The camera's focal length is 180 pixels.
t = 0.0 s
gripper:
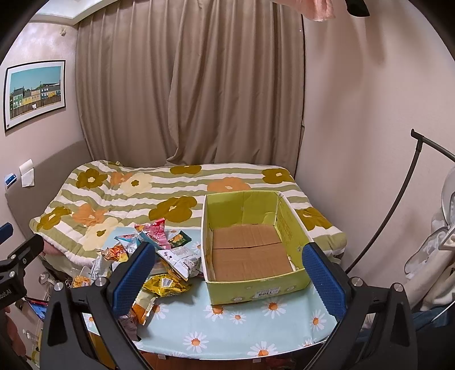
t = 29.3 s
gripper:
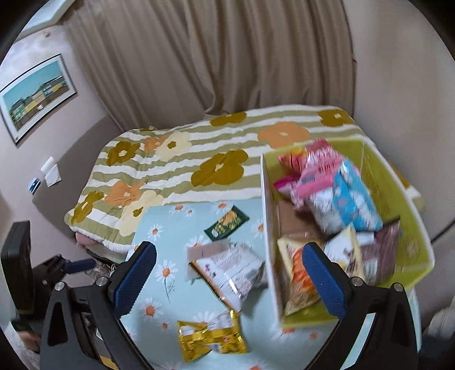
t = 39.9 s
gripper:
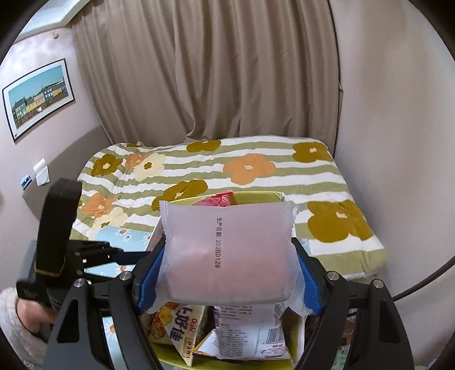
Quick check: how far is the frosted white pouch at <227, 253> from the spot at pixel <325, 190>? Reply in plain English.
Just about 76.4 cm.
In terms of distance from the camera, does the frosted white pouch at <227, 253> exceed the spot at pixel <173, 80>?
nope
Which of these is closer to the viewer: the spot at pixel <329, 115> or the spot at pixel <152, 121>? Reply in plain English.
The nearer one is the spot at pixel <329, 115>.
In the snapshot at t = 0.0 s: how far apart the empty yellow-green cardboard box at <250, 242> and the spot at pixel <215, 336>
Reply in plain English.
My estimate is 31.3 cm.
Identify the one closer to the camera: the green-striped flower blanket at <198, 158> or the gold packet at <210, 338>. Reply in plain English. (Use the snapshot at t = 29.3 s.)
The gold packet is closer to the camera.
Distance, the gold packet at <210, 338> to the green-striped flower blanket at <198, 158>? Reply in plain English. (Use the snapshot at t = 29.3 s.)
Around 87.1 cm.
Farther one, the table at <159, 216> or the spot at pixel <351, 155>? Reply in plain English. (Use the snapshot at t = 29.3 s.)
The table at <159, 216> is more distant.
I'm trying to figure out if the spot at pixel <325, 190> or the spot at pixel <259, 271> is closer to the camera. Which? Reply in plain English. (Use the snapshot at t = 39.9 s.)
The closer one is the spot at pixel <259, 271>.
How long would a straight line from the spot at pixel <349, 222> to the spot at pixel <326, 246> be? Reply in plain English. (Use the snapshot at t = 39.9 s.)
The distance is about 14.0 cm.
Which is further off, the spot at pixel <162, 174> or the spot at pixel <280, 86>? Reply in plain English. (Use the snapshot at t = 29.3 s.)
It's the spot at pixel <280, 86>.
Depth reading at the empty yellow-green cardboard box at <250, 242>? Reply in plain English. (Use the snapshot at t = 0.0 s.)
Approximately 54.0 cm.
